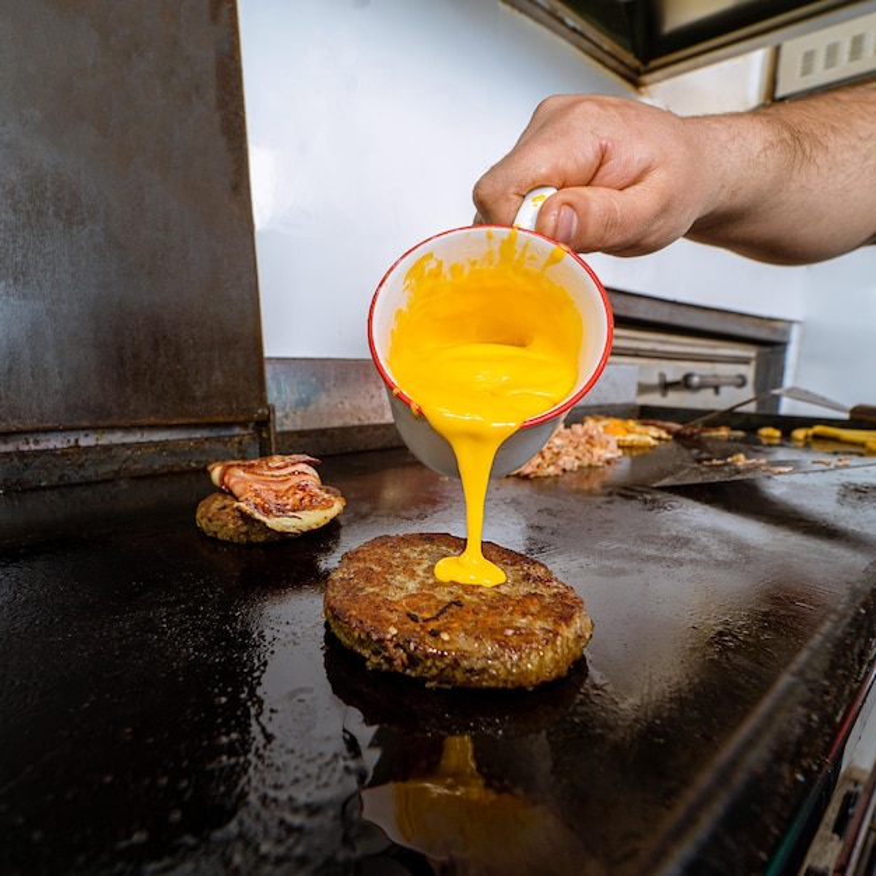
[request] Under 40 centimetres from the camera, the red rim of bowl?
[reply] Yes.
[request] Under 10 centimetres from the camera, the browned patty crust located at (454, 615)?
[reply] No.
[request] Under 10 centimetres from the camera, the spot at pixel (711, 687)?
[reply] No.
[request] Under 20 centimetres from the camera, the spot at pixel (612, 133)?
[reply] No.
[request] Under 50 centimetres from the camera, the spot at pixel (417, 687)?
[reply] Yes.
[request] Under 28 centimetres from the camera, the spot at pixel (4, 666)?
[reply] Yes.
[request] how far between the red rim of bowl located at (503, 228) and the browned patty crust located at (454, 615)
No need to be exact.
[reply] 16 centimetres.
